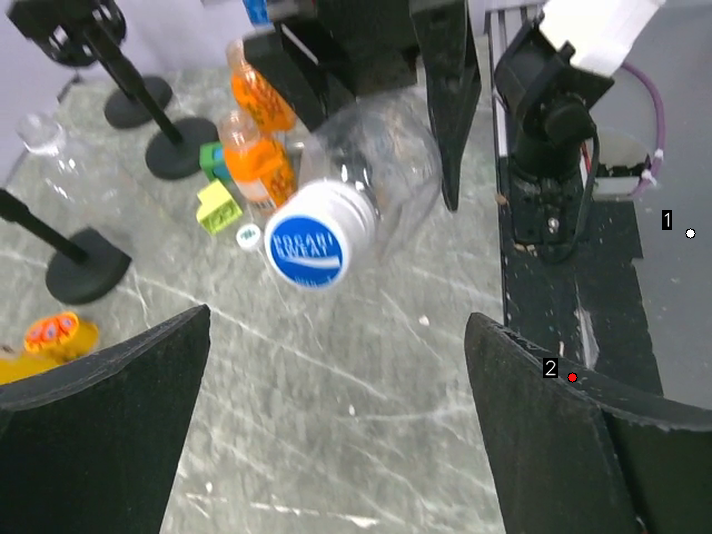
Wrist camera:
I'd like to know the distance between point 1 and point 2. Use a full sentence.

The distance separating point 1 and point 2 is roughly 16.2 inches.

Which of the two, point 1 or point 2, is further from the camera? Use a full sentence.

Ranking point 1 and point 2 by depth, the farther comes out as point 1.

